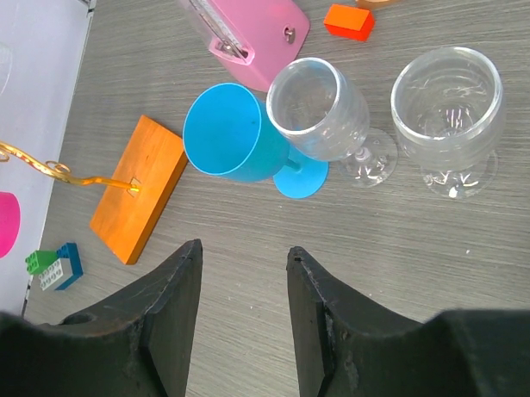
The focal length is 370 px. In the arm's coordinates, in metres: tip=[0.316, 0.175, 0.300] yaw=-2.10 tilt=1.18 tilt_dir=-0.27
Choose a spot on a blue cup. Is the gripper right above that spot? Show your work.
Blue cup: pixel (241, 144)
Spot straight below the gripper: (395, 276)
Offset right in the picture ≈ -0.122 m
Offset up in the picture ≈ 0.136 m
Picture right, in the arm's axes = (cos(yaw), sin(yaw)) = (cos(-2.10), sin(-2.10)) = (-0.505, -0.863)
Picture up, in the arm's axes = (-sin(yaw), cos(yaw)) = (0.863, -0.505)
Move = offset right * picture right + offset up * picture up = -0.122 * (-0.505, -0.863) + 0.136 * (0.863, -0.505) = (0.179, 0.037) m
Goal = tip + move = (0.316, 0.175) + (0.179, 0.037) = (0.495, 0.212) m
Length of the move = sqrt(0.179^2 + 0.037^2) = 0.183 m
Lined up (within 0.02 m)? 0.183 >= 0.02, so no
